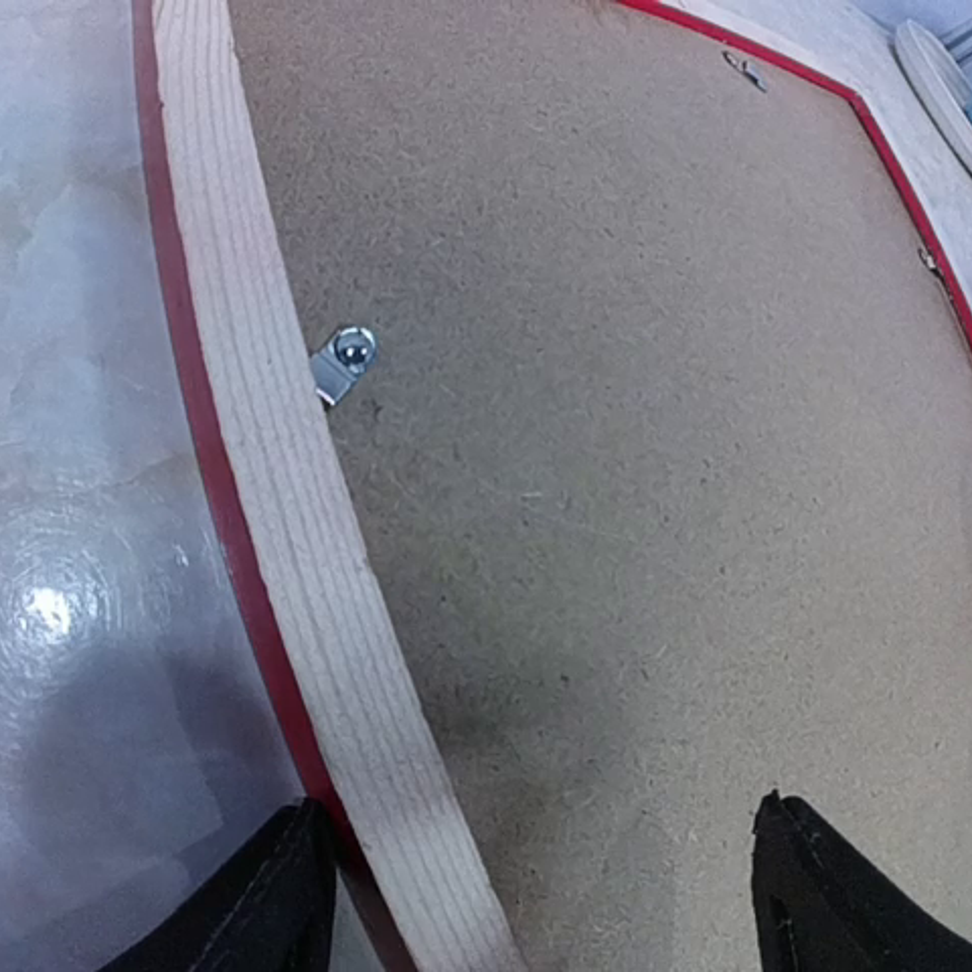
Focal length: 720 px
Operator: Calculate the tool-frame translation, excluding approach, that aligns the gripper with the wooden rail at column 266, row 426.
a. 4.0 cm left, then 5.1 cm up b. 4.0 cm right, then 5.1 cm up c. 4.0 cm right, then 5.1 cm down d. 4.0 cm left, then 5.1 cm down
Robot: a
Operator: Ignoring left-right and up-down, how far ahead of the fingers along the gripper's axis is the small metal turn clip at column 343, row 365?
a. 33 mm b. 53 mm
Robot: b
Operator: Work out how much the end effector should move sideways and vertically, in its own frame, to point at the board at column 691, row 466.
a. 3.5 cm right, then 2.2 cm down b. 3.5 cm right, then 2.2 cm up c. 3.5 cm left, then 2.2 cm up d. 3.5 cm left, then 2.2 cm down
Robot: b
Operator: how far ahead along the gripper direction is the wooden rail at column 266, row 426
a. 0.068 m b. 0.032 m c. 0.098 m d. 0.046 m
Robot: b
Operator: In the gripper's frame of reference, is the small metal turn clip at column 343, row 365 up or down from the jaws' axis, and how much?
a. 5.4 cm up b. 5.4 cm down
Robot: a
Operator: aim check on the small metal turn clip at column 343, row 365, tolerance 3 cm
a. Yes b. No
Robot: b
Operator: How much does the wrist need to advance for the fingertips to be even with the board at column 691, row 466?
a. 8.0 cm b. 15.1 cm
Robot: a
